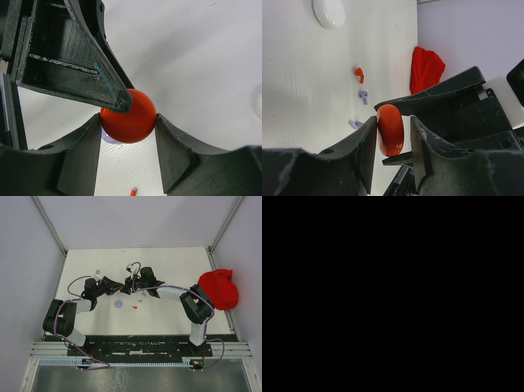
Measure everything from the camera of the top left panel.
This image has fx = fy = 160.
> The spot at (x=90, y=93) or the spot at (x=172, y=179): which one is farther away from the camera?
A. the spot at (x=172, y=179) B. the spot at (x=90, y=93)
B.
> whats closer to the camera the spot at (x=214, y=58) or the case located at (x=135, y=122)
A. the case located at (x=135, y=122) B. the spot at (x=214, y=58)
A.
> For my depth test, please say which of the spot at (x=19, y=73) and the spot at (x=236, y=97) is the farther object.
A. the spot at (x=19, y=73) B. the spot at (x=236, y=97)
B.
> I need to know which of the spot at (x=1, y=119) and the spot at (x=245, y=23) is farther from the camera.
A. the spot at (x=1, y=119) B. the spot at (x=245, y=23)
A.
